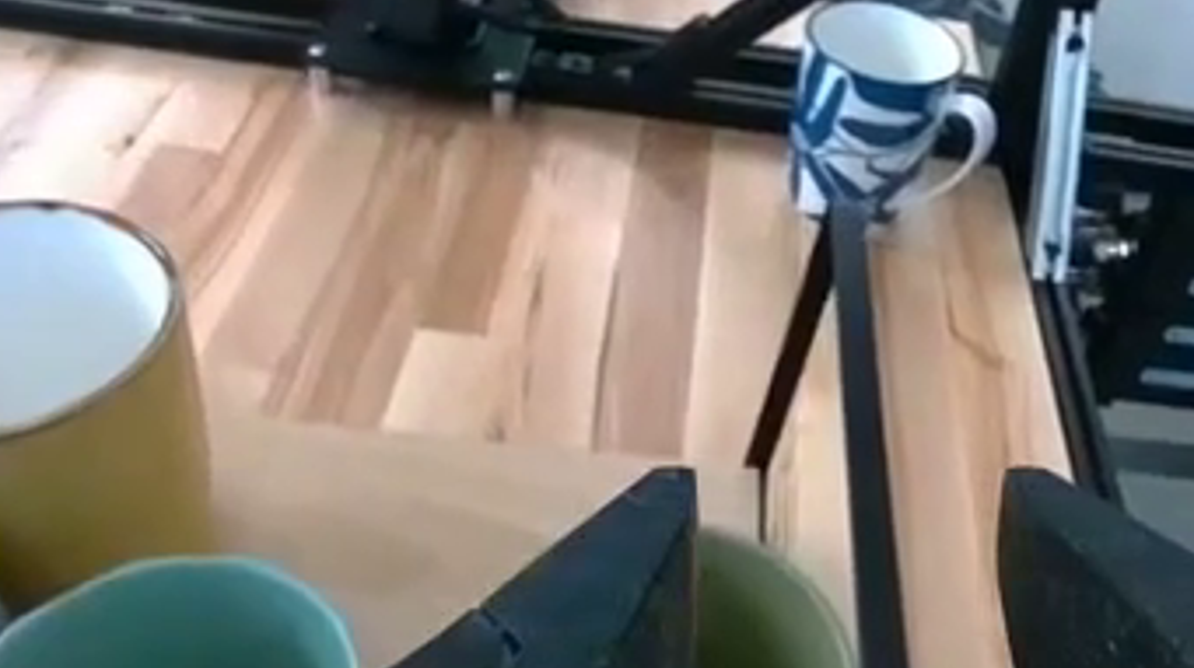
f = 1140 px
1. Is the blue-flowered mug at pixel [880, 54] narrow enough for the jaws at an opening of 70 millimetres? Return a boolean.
False
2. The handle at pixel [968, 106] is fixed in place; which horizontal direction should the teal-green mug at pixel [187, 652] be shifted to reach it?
right
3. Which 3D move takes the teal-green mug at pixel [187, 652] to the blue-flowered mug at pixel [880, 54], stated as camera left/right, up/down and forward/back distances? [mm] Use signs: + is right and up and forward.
[+209, +224, +297]
